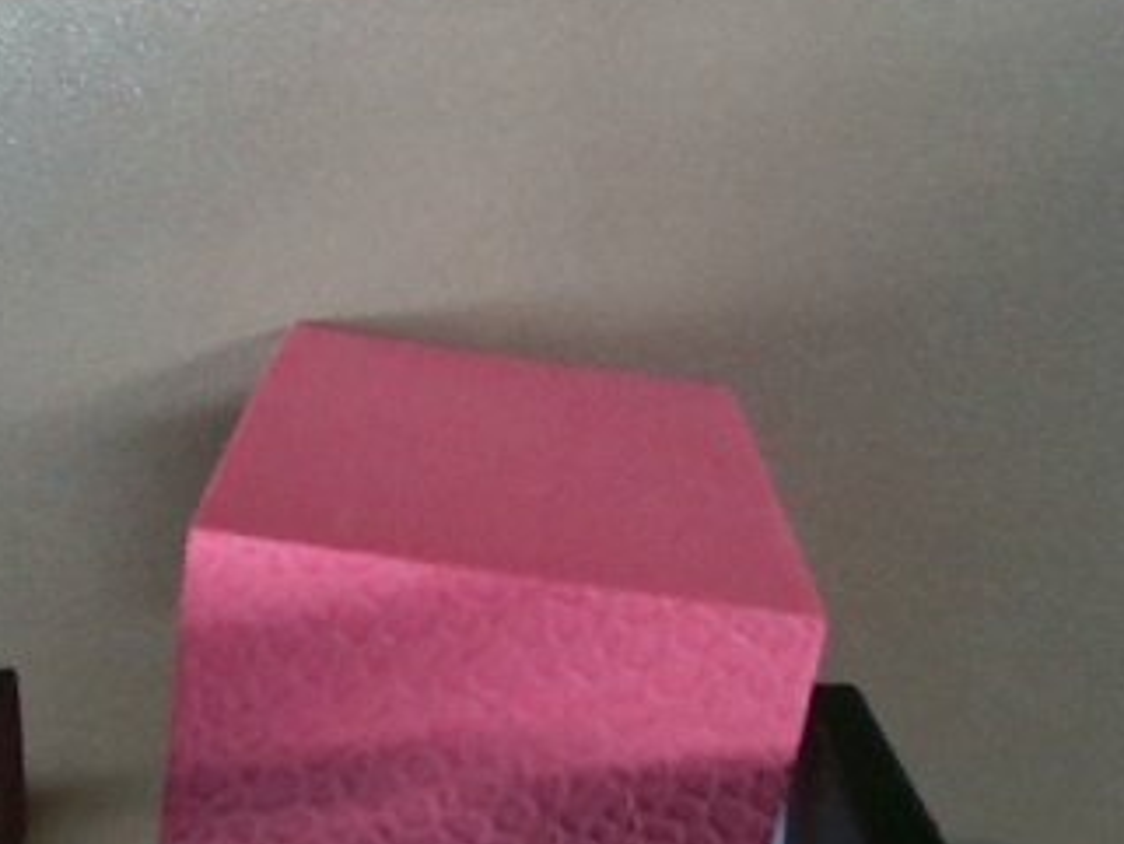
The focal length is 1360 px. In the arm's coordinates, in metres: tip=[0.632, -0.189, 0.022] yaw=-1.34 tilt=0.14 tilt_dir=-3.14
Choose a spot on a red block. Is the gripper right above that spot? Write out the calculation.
Red block: at (481, 754)
Where the gripper would land: (405, 755)
Error right in the picture ≈ 0.010 m
Error up in the picture ≈ 0.022 m
Picture right, in the arm's axes = (cos(yaw), sin(yaw)) = (cos(-1.34), sin(-1.34)) = (0.229, -0.973)
Picture up, in the arm's axes = (-sin(yaw), cos(yaw)) = (0.973, 0.229)
Move = error right × picture right + error up × picture up = 0.010 × (0.229, -0.973) + 0.022 × (0.973, 0.229) = (0.024, -0.005) m
New position = tip + move = (0.632, -0.189) + (0.024, -0.005) = (0.656, -0.194) m
Length of the move = √(0.024² + (-0.005)²) = 0.025 m
Lined up (within 0.02 m)? 0.025 ≥ 0.02, so no
